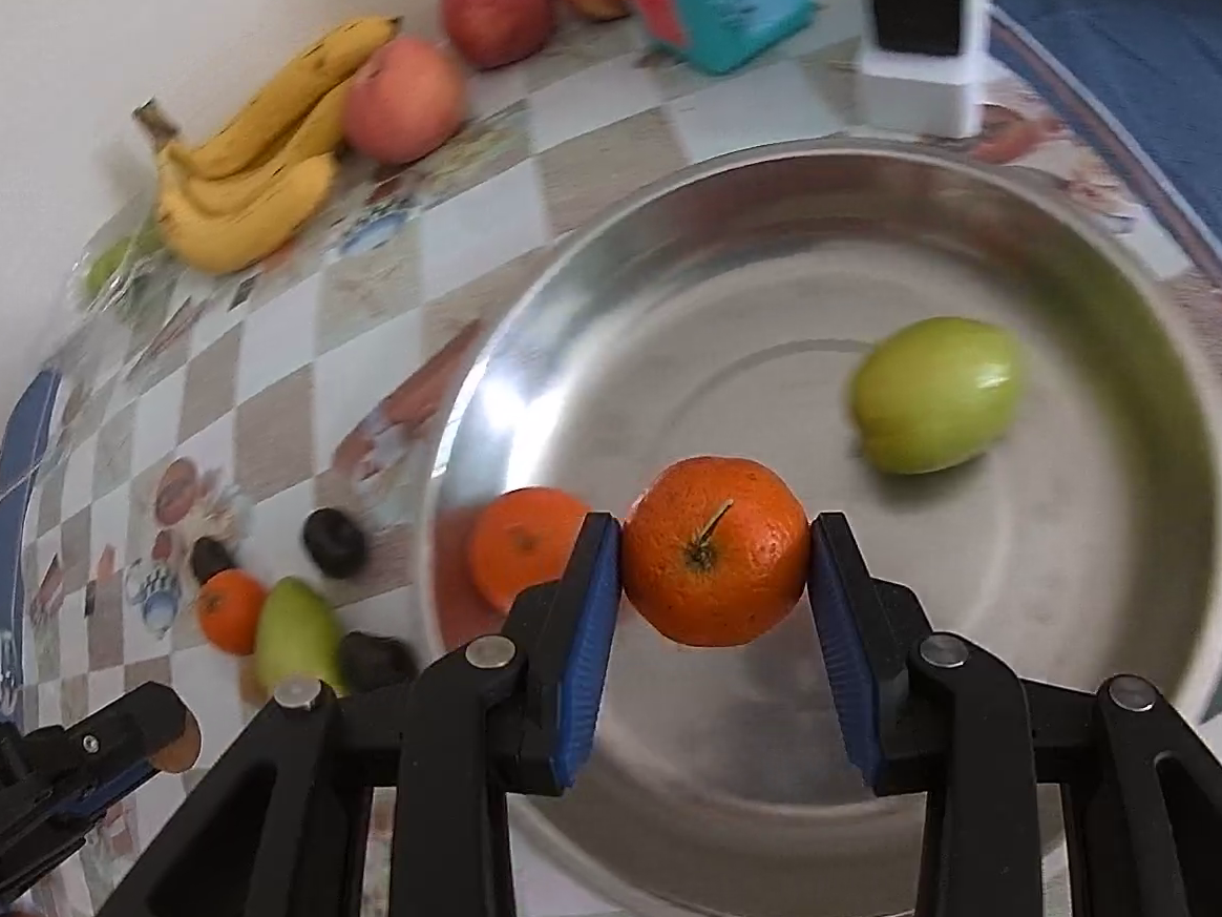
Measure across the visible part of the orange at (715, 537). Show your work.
Real span ≈ 3.5 cm
Endpoints: (715, 457), (715, 646)
Apparent span = 646 - 457 = 189 px
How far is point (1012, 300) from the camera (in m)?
0.19
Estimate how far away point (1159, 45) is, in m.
0.23
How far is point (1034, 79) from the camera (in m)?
0.24
